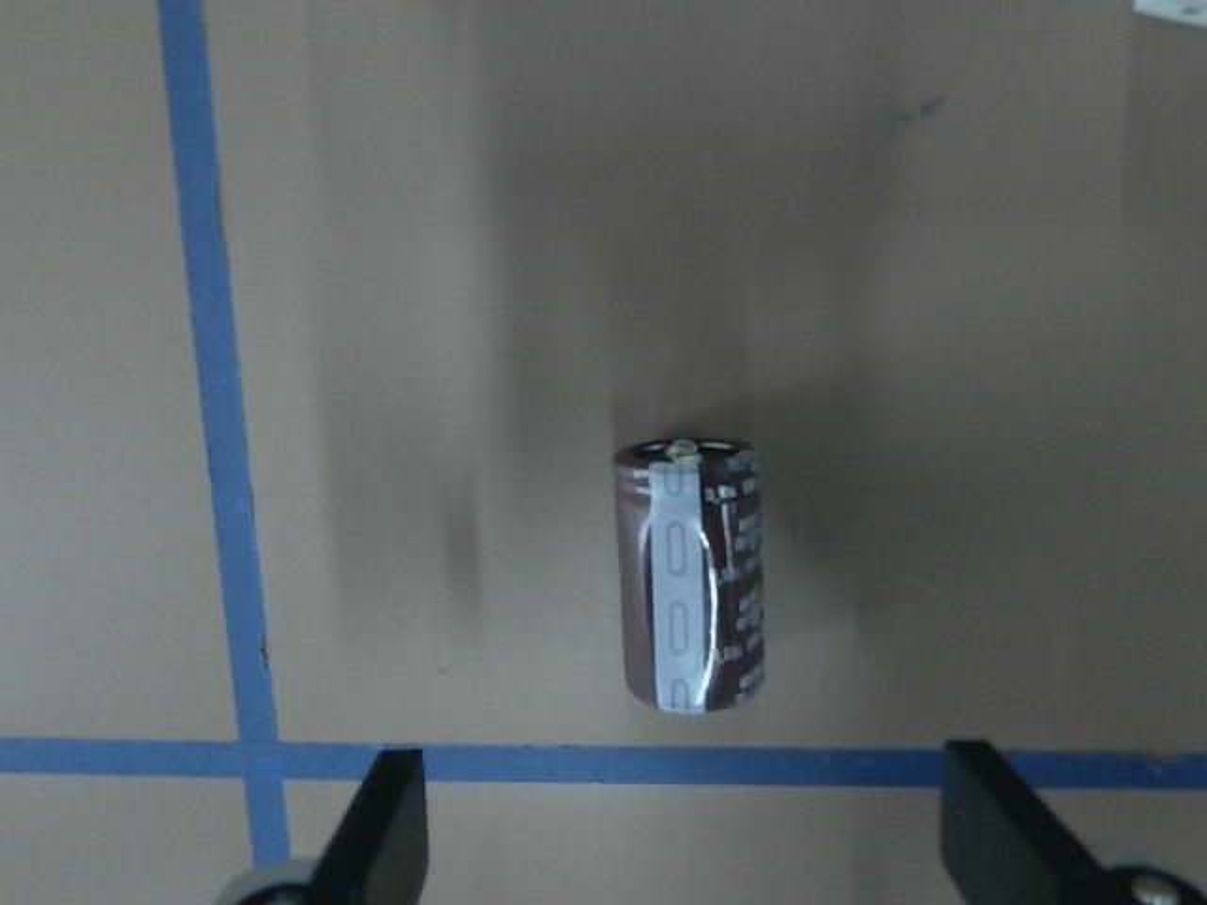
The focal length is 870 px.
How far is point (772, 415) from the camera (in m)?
0.19
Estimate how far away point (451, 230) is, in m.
0.19
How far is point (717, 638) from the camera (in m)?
0.17
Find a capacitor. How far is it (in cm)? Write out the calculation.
Pixel: (689, 532)
Endpoints: (685, 439), (693, 712)
Size in the image = sqrt((693 - 685)^2 + (712 - 439)^2) = 273 px
True size: about 5.5 cm
Distance = focal length * true size / size in the image = 870 * 5.5 / 273 = 17.5 cm
